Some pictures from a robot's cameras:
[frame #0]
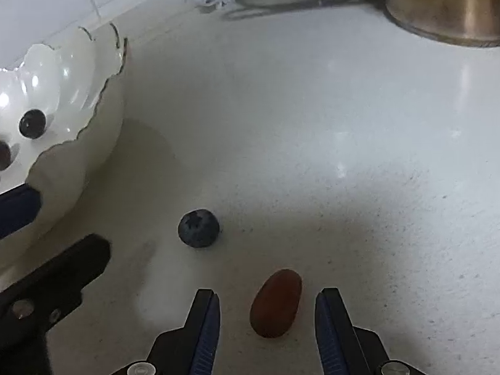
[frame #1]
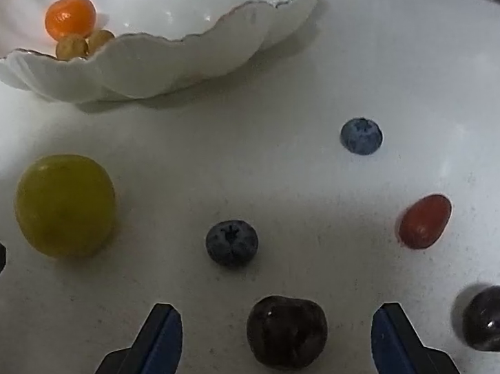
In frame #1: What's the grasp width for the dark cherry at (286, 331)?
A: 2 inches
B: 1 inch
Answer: B: 1 inch
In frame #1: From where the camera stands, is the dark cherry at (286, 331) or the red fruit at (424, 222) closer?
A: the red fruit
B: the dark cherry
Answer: B: the dark cherry
